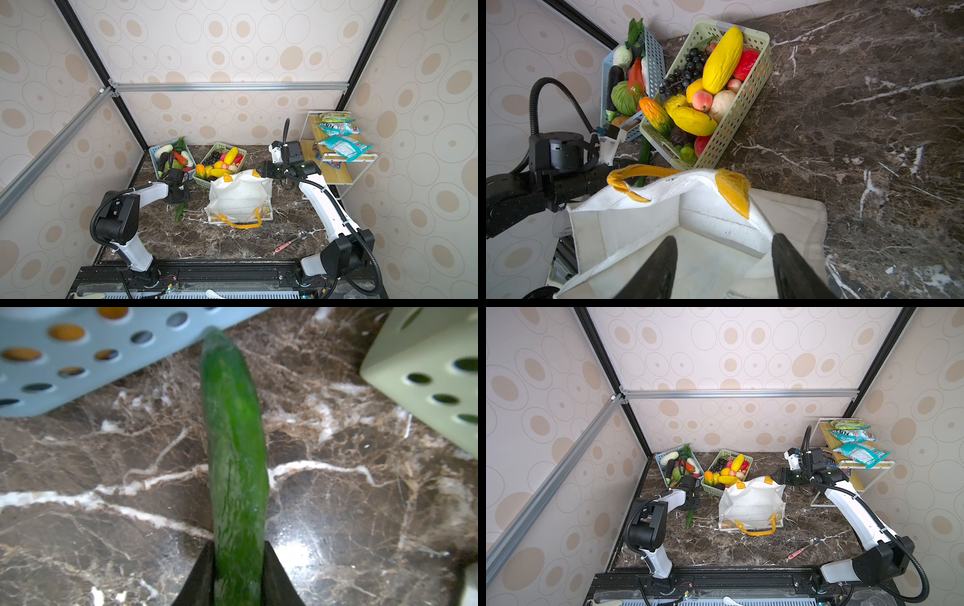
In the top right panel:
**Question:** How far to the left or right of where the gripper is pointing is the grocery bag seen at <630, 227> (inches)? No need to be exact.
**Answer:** left by 6

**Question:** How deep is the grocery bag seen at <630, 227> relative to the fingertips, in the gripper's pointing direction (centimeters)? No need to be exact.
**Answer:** 13

